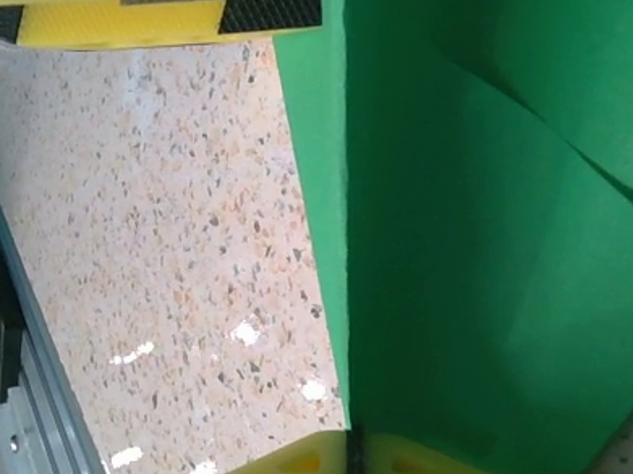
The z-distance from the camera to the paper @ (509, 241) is 8.2 cm.
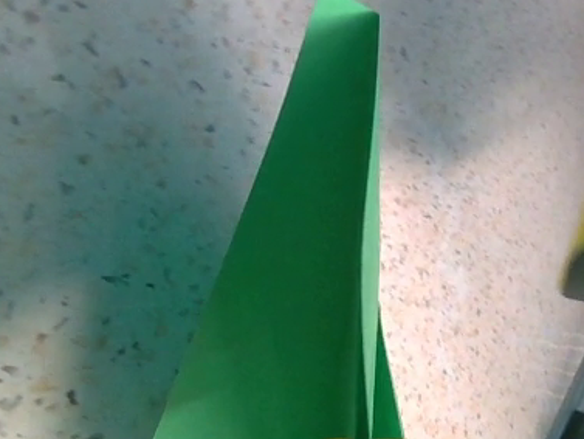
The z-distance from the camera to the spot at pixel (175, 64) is 14.8 cm.
